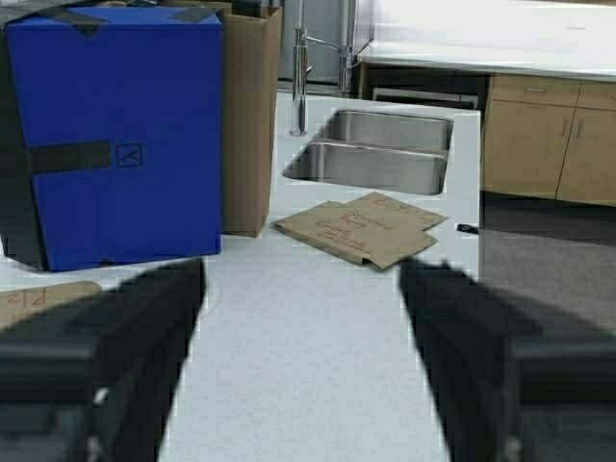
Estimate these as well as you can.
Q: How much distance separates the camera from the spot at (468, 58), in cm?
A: About 342.9cm
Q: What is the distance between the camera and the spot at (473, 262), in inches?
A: About 44.4in
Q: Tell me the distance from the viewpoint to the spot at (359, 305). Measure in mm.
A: About 995mm
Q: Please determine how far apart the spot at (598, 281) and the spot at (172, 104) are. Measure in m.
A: About 2.515m
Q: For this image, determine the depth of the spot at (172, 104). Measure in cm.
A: About 96.5cm
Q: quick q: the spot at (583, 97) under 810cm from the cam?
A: Yes
